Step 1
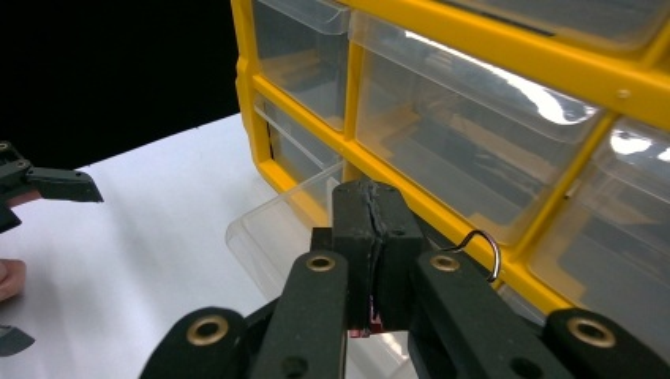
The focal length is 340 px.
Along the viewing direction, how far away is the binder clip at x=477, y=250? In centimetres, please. Depth: 17.2 cm.
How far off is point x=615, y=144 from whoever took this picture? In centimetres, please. About 10.8 cm.
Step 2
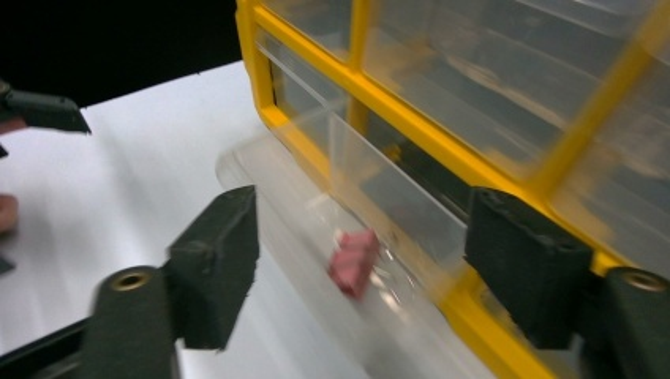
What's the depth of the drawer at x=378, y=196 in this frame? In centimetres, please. It's roughly 21.2 cm from the lens.
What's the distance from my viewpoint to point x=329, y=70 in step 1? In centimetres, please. Approximately 21.6 cm.
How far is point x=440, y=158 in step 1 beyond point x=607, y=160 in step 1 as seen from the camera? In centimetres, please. Point x=440, y=158 in step 1 is farther by 6.6 cm.
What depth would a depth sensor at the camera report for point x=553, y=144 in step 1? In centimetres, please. 12.7 cm, roughly.
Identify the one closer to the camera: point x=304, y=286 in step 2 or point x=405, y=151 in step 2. Point x=304, y=286 in step 2 is nearer.
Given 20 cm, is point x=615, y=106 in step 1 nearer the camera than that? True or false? true
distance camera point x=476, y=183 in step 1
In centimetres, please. Close to 16.3 cm.
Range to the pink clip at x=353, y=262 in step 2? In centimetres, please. Close to 21.2 cm.
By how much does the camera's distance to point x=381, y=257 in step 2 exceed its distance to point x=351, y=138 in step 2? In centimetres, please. Point x=381, y=257 in step 2 sits 4.0 cm further back.
